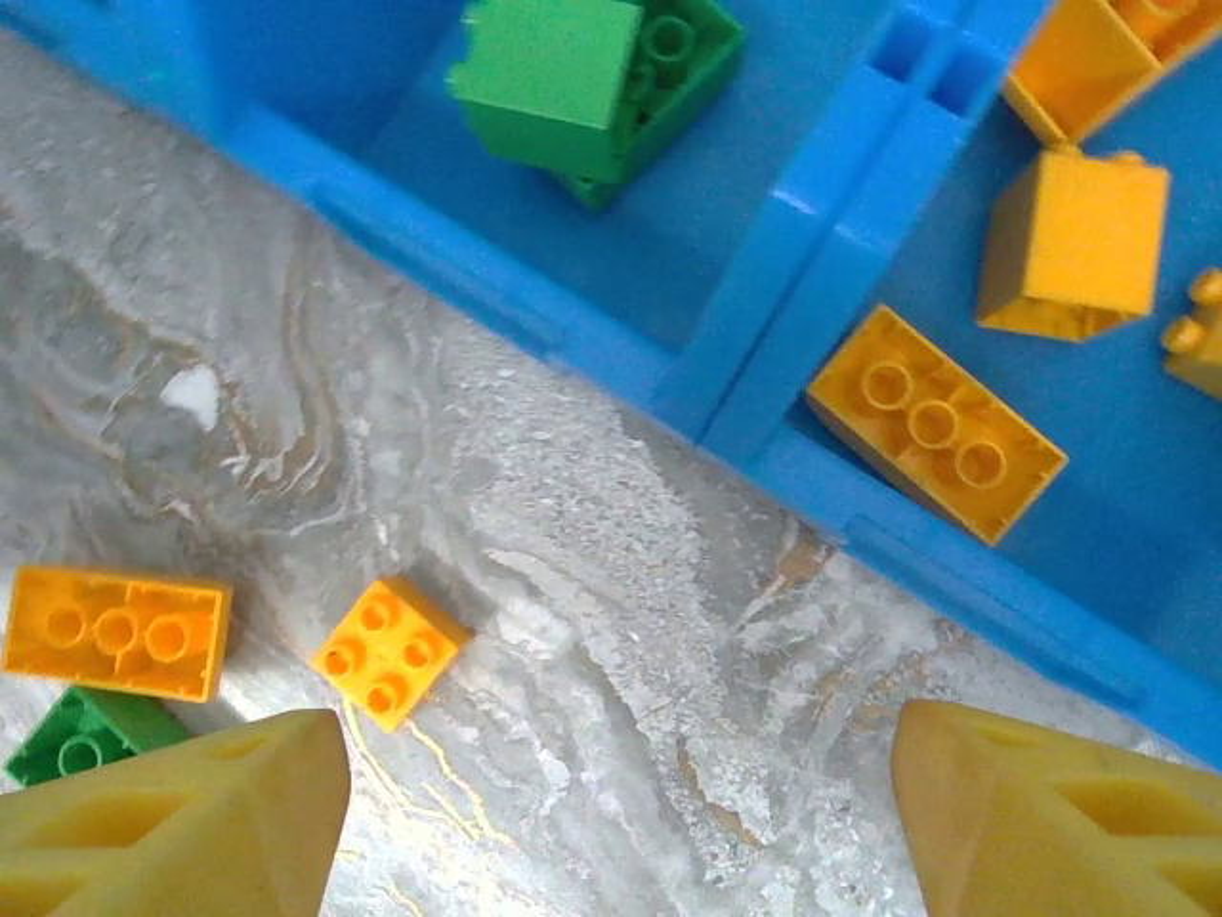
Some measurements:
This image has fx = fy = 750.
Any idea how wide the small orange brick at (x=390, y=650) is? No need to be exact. 3 centimetres
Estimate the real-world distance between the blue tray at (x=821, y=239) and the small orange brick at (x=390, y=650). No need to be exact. 16 centimetres
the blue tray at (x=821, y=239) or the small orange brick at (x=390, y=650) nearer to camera The blue tray
